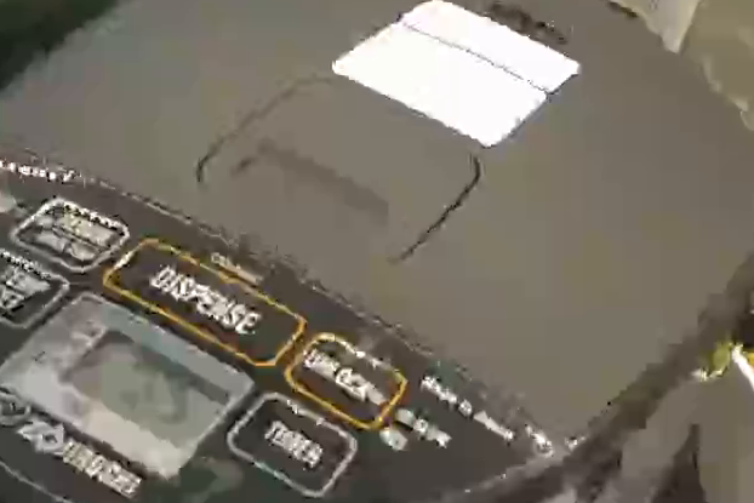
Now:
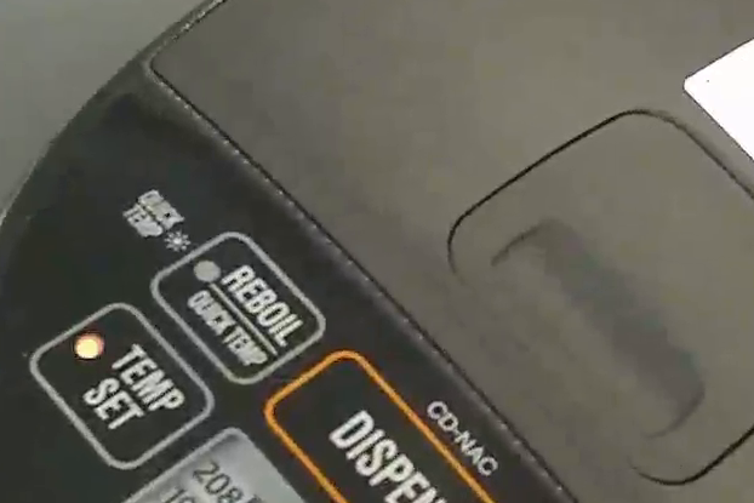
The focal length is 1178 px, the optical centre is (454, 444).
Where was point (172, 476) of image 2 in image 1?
[54, 325]
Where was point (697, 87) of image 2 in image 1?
[341, 67]
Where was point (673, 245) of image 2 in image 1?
[348, 147]
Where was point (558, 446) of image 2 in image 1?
[301, 260]
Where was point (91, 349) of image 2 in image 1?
out of view
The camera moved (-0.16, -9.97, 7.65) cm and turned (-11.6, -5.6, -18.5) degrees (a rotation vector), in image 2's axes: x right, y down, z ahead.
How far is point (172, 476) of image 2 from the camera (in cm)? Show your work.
Same point in image 1: (54, 325)
Lens distortion: small
Without the rotation = (54, 325) rotated by (11.6, 5.6, 18.5) degrees = (258, -22)
Parallax in y = -22 - 476 = -498 px
Pixels from centre = -22 - 444 = -466 px
Depth = (focal length * move down - pixels from centre * move ahead) / parallax = (1178 * (-9.97) - (-466) * 7.65) / (-498) = (-11744.66 - (-3564.9)) / (-498) = -8179.76 / (-498) = 16.4 cm
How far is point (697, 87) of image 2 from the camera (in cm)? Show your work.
Same point in image 1: (341, 67)
Lens distortion: small
Without the rotation = (341, 67) rotated by (11.6, 5.6, 18.5) degrees = (628, -214)
Parallax in y = -214 - 87 = -301 px
Pixels from centre = -214 - 444 = -658 px
Depth = (focal length * move down - pixels from centre * move ahead) / parallax = (1178 * (-9.97) - (-658) * 7.65) / (-301) = (-11744.66 - (-5033.7)) / (-301) = -6710.96 / (-301) = 22.3 cm
